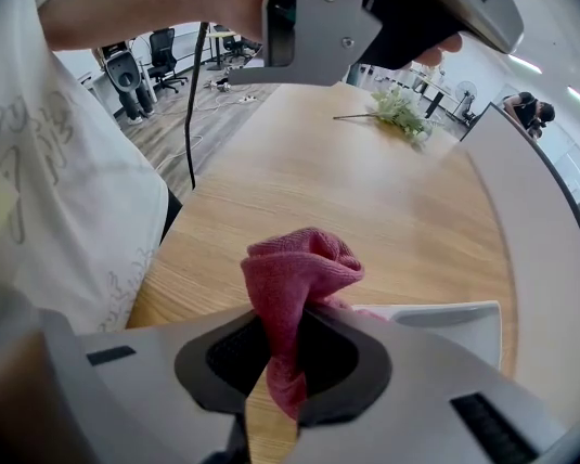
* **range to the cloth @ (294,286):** 3.4 inches
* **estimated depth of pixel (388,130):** 14.1 inches
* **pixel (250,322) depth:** 3.1 inches
